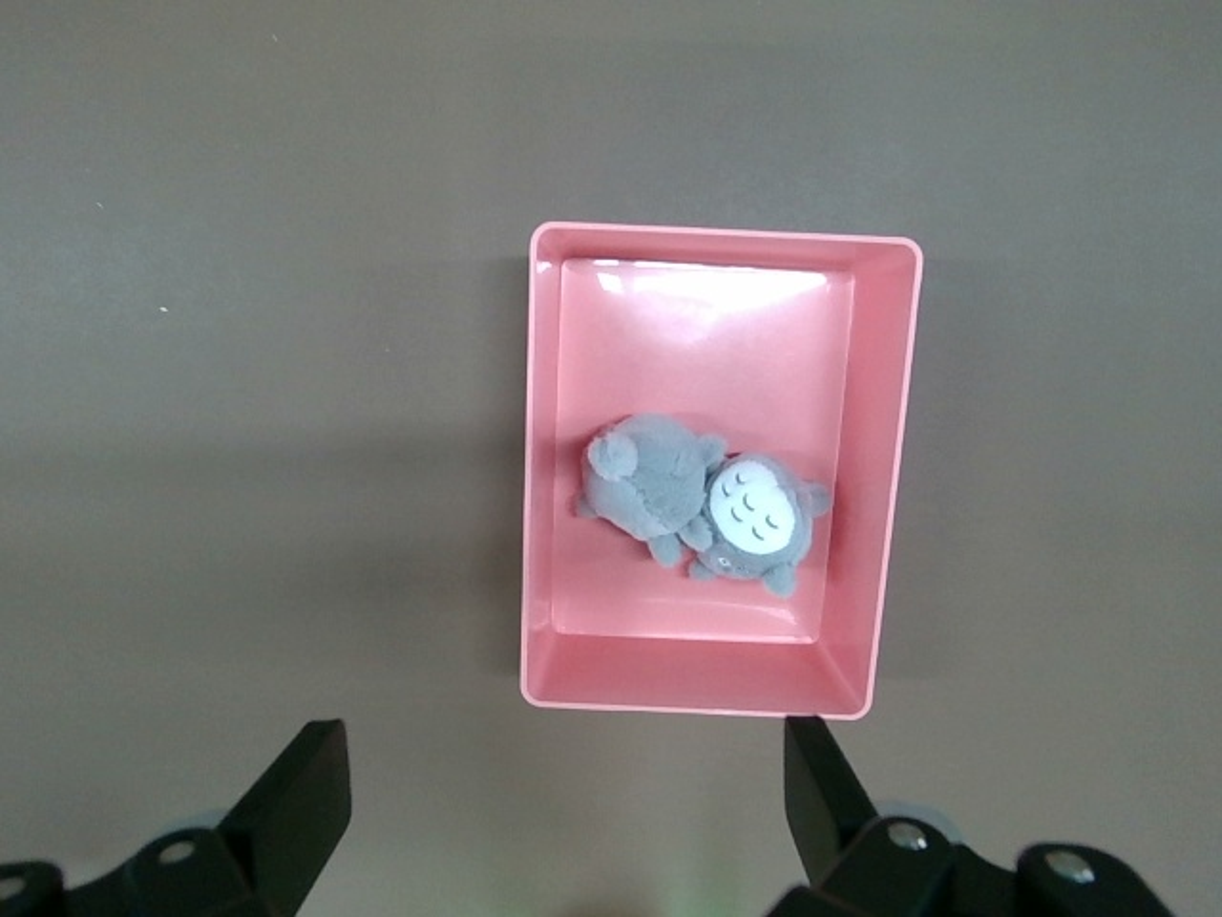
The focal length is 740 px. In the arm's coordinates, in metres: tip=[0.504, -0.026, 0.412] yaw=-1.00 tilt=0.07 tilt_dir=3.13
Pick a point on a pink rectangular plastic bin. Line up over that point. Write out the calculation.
Pink rectangular plastic bin: at (770, 339)
Where the gripper would land: (611, 468)
Gap right in the picture ≈ 0.117 m
Gap up in the picture ≈ 0.082 m
Picture right, in the arm's axes = (cos(yaw), sin(yaw)) = (cos(-1.00), sin(-1.00)) = (0.540, -0.841)
Picture up, in the arm's axes = (-sin(yaw), cos(yaw)) = (0.841, 0.540)
Move = gap right · picture right + gap up · picture up = 0.117 · (0.540, -0.841) + 0.082 · (0.841, 0.540) = (0.132, -0.054) m
New position = tip + move = (0.504, -0.026) + (0.132, -0.054) = (0.636, -0.080) m
Distance to move = √(0.132² + (-0.054)²) = 0.143 m
Already lined up (within 0.02 m)? 0.143 ≥ 0.02, so no
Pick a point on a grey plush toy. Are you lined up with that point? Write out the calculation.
Grey plush toy: at (646, 467)
Where the gripper would land: (611, 468)
Gap right in the picture ≈ 0.022 m
Gap up in the picture ≈ -0.002 m
Picture right, in the arm's axes = (cos(yaw), sin(yaw)) = (cos(-1.00), sin(-1.00)) = (0.540, -0.841)
Picture up, in the arm's axes = (-sin(yaw), cos(yaw)) = (0.841, 0.540)
Move = gap right · picture right + gap up · picture up = 0.022 · (0.540, -0.841) + (-0.002) · (0.841, 0.540) = (0.010, -0.020) m
New position = tip + move = (0.504, -0.026) + (0.010, -0.020) = (0.514, -0.046) m
Distance to move = √(0.010² + (-0.020)²) = 0.022 m
Lined up (within 0.02 m)? 0.022 ≥ 0.02, so no
